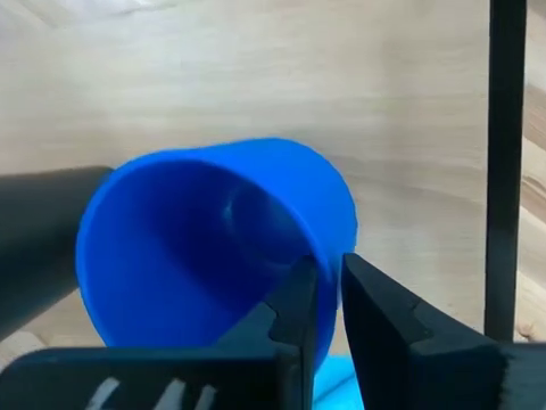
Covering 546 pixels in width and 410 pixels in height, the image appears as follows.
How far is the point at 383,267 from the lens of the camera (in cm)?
18.5

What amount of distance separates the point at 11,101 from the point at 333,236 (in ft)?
0.748

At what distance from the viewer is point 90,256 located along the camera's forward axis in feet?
0.385

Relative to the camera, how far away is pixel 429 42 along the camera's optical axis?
0.151 metres

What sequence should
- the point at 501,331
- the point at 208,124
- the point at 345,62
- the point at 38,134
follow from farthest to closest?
the point at 38,134
the point at 208,124
the point at 345,62
the point at 501,331

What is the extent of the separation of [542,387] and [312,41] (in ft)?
0.533

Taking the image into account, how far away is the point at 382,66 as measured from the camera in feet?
0.525

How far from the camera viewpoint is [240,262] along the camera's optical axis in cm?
17.4

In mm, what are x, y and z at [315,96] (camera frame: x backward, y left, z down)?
(-173, -20, -51)

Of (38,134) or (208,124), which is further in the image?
(38,134)

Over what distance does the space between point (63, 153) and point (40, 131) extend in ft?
0.065

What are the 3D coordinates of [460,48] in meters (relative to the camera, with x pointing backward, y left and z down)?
(-0.148, -0.078, -0.065)

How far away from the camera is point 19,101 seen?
233 millimetres

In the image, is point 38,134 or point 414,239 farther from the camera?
point 38,134

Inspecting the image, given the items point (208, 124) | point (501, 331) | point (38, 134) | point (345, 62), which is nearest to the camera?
point (501, 331)

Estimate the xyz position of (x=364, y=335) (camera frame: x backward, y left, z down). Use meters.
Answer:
(-0.081, -0.021, 0.029)

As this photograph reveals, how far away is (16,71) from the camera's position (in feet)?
0.749

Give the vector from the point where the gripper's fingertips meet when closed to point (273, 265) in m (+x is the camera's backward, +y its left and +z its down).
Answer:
(-0.069, 0.018, 0.010)

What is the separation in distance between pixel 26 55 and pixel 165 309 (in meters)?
0.182

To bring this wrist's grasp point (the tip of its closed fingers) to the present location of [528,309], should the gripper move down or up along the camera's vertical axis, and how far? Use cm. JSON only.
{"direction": "down", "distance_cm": 7.2}

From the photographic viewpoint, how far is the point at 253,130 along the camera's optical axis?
0.188m

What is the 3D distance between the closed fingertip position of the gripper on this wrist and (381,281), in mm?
26

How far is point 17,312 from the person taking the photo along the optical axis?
15.4 cm

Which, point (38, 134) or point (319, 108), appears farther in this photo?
point (38, 134)

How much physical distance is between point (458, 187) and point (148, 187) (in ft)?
0.431

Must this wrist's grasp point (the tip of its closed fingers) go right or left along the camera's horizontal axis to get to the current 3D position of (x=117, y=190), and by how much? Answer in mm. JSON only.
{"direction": "left", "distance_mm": 64}

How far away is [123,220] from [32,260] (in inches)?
2.36
